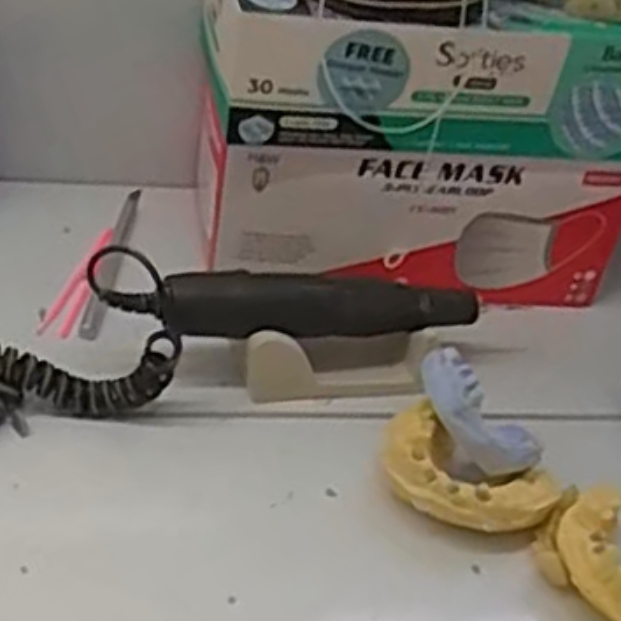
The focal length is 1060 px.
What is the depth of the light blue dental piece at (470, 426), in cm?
42.4
